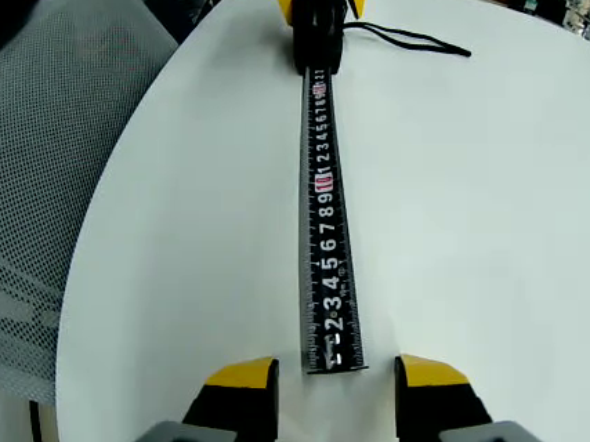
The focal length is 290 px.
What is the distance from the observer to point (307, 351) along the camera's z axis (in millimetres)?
123

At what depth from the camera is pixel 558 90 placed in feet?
0.751

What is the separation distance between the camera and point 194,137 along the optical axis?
22.0 centimetres

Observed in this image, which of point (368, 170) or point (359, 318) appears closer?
point (359, 318)

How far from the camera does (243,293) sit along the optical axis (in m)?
0.151

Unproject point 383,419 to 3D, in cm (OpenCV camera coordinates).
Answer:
(3.8, 9.4, 10.9)

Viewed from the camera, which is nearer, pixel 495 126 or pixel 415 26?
pixel 495 126

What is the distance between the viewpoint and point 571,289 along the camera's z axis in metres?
0.120

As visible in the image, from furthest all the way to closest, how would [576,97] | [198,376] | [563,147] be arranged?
[576,97] > [563,147] > [198,376]

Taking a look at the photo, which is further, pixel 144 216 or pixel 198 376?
pixel 144 216

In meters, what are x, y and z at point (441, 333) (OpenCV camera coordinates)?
(0.072, 0.058, 0.126)

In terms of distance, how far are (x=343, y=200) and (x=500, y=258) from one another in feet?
0.333

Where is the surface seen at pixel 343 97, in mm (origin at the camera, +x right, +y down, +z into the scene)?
(38, -104, 226)

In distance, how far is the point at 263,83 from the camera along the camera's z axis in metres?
0.249

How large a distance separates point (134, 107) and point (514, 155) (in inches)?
15.85

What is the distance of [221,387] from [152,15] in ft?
1.439

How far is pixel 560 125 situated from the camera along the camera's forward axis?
195 millimetres

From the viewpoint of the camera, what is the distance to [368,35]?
11.54 inches

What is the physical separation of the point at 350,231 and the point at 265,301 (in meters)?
0.061

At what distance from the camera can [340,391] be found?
11.9cm

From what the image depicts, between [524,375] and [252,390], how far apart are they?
0.459ft

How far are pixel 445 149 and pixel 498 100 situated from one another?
11.4 centimetres

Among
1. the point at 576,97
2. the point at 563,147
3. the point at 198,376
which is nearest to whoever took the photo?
the point at 198,376
